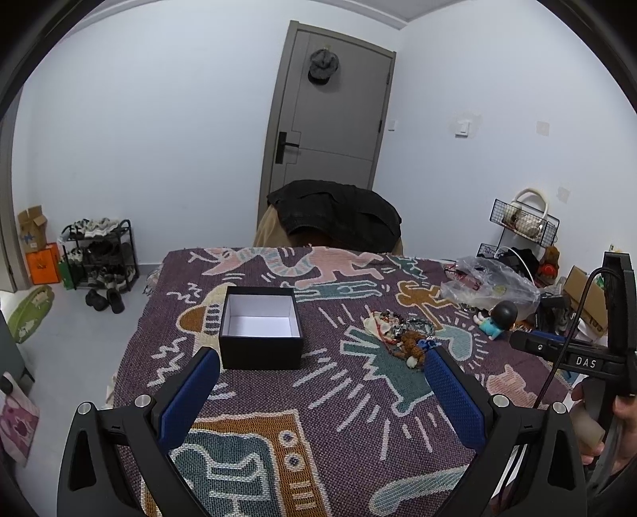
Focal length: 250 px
please estimate depth for the point at <205, 419>
roughly 21.5cm
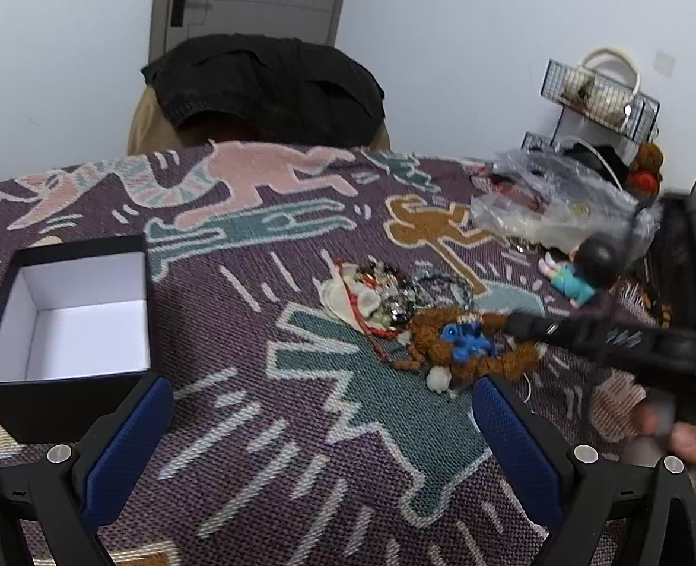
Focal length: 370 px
please estimate depth for the point at <390, 376>
roughly 24.6cm
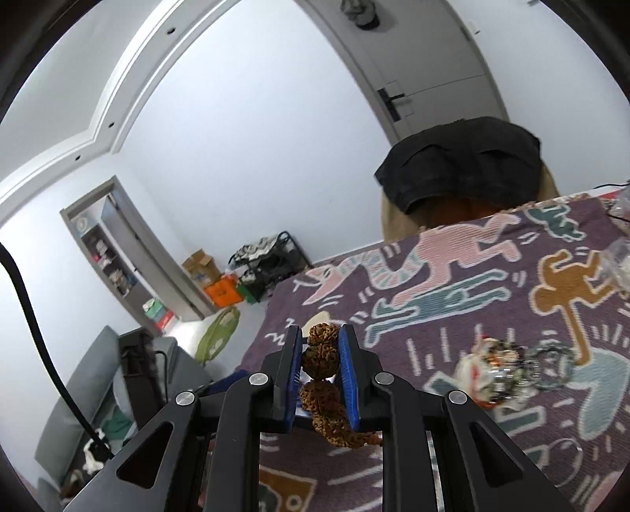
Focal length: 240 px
please estimate depth for the point at <128, 190>
roughly 204.3cm
